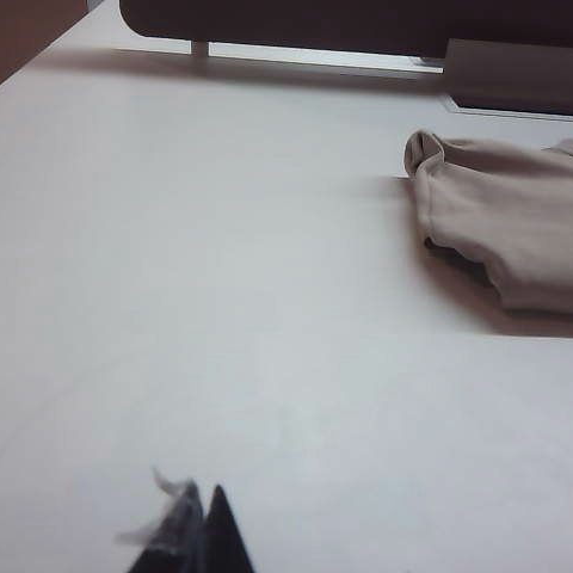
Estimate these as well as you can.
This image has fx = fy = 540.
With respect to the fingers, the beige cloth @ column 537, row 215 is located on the right.
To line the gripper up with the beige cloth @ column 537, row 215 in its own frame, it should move 191 millimetres right and 52 millimetres down.
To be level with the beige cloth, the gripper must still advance 271 millimetres.
